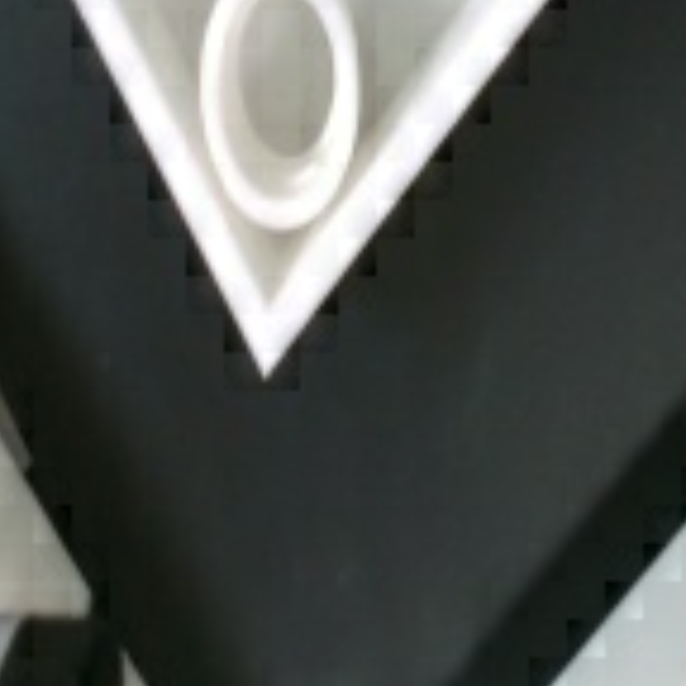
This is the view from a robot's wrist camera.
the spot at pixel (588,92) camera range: 7 inches
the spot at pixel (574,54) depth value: 7 inches
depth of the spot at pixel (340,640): 8 inches
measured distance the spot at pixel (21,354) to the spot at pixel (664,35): 7 inches
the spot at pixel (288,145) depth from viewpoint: 7 inches
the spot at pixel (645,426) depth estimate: 8 inches
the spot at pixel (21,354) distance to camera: 8 inches
